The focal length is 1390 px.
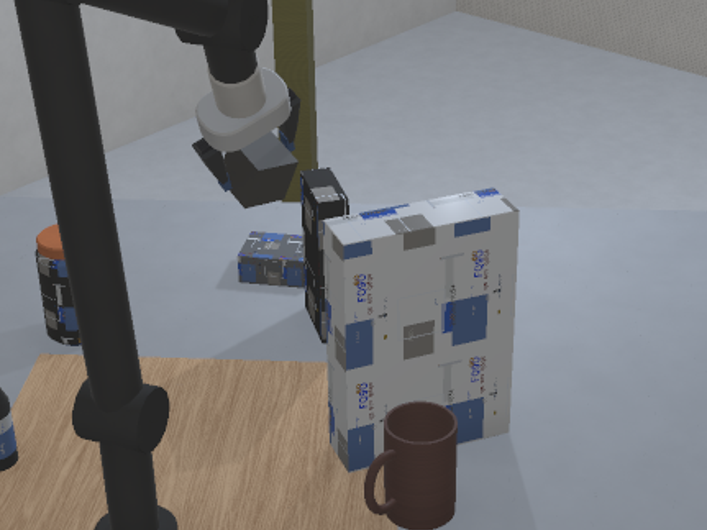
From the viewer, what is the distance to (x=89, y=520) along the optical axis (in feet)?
4.517

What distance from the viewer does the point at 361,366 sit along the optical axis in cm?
137.8

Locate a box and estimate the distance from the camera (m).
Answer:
(420,317), 1.377 m

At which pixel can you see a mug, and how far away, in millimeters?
(417,466), 1316 millimeters

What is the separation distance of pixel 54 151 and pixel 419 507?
1.663 ft

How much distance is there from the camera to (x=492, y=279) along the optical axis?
138.9 cm

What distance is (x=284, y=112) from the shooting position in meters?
1.358

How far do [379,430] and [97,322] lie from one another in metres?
0.372

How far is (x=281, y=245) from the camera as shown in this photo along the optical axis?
1.792 meters

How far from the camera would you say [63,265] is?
5.259 feet

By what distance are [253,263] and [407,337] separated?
434 millimetres

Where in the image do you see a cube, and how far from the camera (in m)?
[259,171], 1.406 m

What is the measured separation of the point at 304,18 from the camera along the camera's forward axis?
2671 millimetres

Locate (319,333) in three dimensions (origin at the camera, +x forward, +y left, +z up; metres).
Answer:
(1.666, 0.041, -0.083)

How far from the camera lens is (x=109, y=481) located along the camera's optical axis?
126.7 cm

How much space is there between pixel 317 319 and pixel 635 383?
1.251ft

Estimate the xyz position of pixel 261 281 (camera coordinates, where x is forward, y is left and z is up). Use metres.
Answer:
(1.780, 0.117, -0.021)
